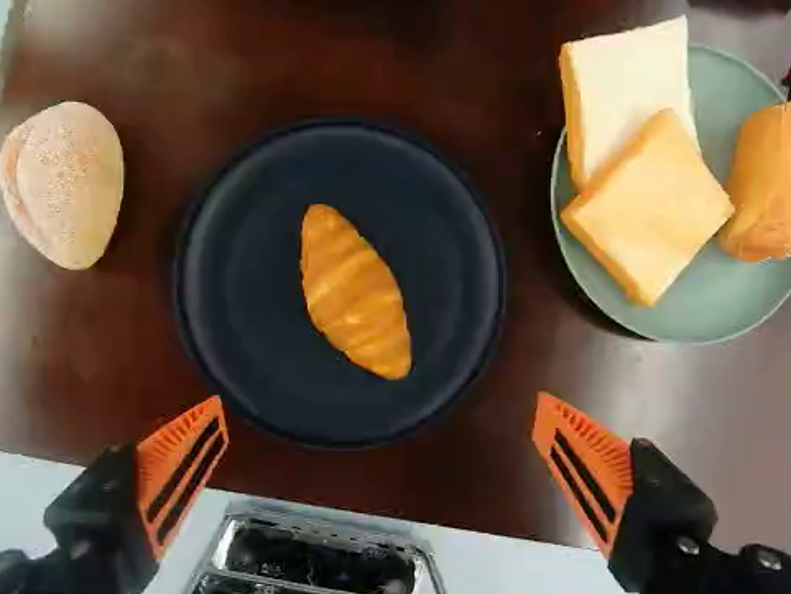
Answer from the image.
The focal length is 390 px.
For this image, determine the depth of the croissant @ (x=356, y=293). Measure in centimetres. 28 cm
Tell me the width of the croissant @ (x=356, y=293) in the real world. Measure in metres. 0.07 m
